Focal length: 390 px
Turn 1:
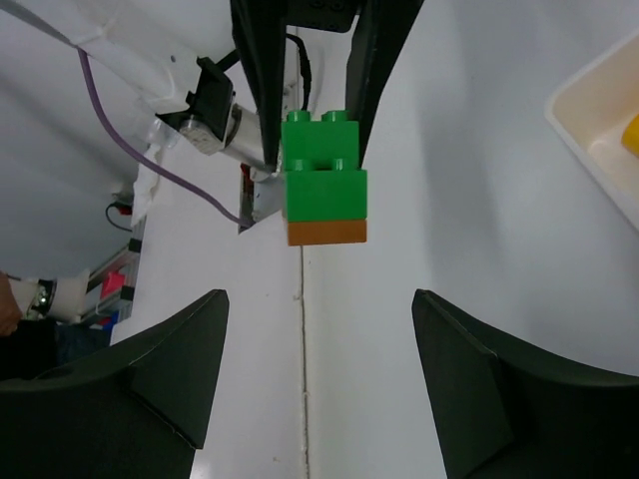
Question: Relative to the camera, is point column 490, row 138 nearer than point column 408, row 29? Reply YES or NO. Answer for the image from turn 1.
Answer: NO

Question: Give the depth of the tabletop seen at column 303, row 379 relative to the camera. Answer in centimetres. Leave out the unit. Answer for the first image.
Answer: 39.8

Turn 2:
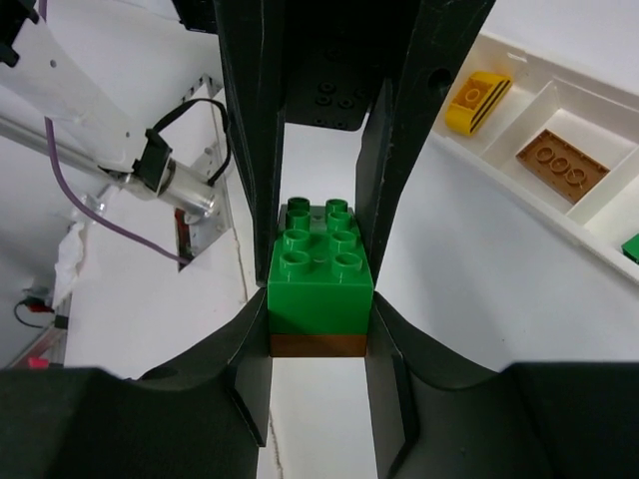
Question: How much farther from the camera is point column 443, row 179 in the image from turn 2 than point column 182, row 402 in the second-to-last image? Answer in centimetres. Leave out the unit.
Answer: 28.1

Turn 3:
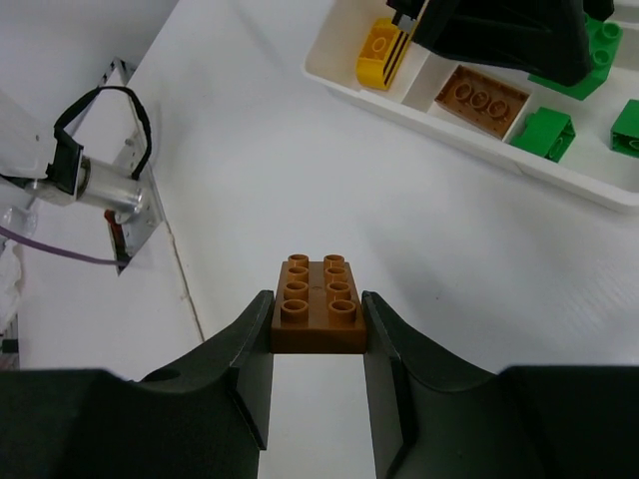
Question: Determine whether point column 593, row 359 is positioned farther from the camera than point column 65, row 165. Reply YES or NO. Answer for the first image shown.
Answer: NO

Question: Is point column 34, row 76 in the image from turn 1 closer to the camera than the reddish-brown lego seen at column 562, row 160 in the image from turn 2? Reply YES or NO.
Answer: NO

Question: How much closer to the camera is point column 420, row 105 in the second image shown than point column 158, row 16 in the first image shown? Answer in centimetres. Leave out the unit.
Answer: 59.8

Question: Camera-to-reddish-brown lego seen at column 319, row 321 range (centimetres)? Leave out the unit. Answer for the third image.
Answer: 12.8

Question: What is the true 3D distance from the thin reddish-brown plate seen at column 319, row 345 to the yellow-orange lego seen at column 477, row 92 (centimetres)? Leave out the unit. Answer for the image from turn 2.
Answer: 33.3

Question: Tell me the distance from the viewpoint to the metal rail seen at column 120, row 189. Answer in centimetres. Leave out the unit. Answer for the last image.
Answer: 55.4

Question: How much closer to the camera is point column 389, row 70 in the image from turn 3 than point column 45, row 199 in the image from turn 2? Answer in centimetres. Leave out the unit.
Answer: 68.0

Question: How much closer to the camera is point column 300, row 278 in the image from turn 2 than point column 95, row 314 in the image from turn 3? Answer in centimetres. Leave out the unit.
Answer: 48.9

